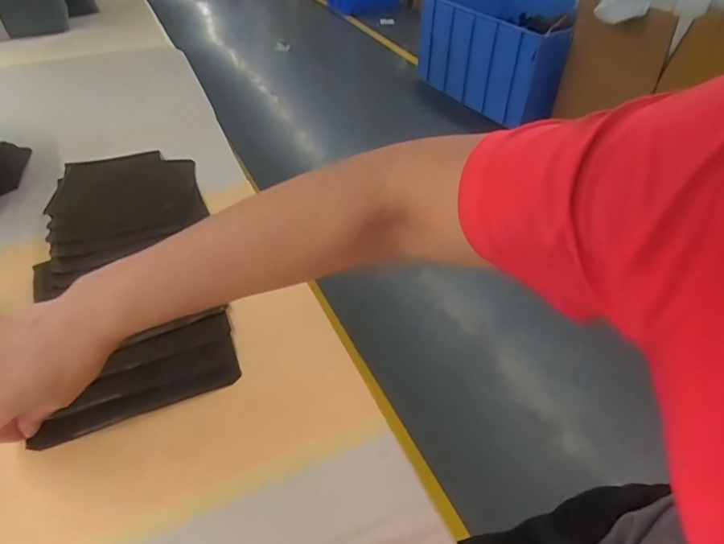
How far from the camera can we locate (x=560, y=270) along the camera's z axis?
259mm

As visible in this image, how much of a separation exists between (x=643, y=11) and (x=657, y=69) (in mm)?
479

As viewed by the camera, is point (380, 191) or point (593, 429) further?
point (593, 429)

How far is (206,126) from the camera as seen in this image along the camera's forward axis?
2.393 feet

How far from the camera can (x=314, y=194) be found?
0.323m

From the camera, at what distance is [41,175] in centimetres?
63.6

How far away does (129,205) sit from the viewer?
58.4 cm

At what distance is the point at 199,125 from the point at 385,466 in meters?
0.580

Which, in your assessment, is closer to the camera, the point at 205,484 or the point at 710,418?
the point at 710,418

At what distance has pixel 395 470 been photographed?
1.185 feet

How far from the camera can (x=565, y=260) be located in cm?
24.9

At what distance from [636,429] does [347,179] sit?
124.8cm

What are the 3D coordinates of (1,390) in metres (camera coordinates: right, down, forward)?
(-0.234, 0.077, 0.309)

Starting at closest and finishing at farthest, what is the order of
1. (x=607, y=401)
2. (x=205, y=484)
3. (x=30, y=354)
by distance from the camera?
1. (x=30, y=354)
2. (x=205, y=484)
3. (x=607, y=401)

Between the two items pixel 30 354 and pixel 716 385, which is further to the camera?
pixel 30 354

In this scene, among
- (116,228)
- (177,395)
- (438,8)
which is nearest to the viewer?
(177,395)

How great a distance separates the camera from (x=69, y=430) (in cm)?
38.1

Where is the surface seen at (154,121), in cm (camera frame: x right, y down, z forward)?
(-30.8, -22.2, 70.6)

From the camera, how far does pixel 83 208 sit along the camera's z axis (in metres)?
0.573

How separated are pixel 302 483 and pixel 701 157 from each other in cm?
32.2

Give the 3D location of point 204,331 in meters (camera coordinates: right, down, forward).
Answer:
(-0.146, 0.056, 0.443)

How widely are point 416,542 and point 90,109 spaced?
0.741 m

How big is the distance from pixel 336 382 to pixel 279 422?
0.194 feet
